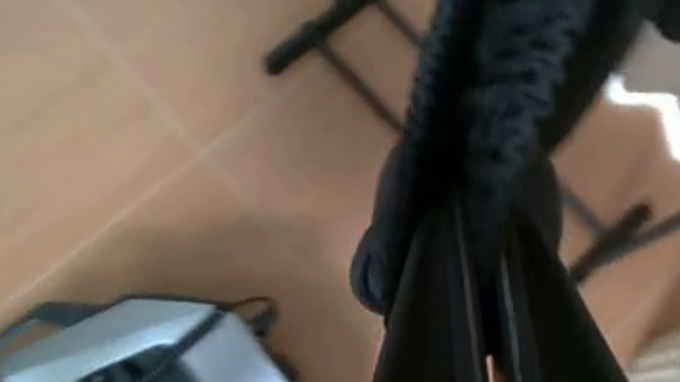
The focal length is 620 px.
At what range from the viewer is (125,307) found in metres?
0.985

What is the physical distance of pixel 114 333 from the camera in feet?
3.178

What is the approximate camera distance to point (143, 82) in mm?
1383

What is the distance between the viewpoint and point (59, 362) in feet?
3.147

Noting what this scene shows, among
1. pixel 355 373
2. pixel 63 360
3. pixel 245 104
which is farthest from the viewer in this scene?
pixel 245 104

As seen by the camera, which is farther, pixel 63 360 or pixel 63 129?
pixel 63 129

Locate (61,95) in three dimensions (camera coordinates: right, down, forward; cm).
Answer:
(-56.0, -19.2, 137.7)

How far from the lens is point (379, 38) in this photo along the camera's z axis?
137.8 centimetres

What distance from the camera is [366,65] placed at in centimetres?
136.2

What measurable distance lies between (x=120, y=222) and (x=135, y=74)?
32.1 centimetres

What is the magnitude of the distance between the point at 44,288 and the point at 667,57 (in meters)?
1.287

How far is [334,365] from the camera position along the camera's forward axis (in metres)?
1.188

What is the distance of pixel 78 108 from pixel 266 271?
51.6cm

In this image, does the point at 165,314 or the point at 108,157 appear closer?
the point at 165,314

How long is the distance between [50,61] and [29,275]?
45.2cm

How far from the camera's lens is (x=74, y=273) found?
125.7 cm

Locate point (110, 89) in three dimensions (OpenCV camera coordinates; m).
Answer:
(-0.464, -0.206, 1.378)

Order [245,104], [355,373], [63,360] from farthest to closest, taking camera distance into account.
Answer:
[245,104] → [355,373] → [63,360]

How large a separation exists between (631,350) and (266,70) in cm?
96.2

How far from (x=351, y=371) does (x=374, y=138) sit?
0.483 metres

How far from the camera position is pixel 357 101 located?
4.417 feet

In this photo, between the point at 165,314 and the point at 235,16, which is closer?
the point at 165,314

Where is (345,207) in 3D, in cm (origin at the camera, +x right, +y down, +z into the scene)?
(1.8, 3.4, 128.3)
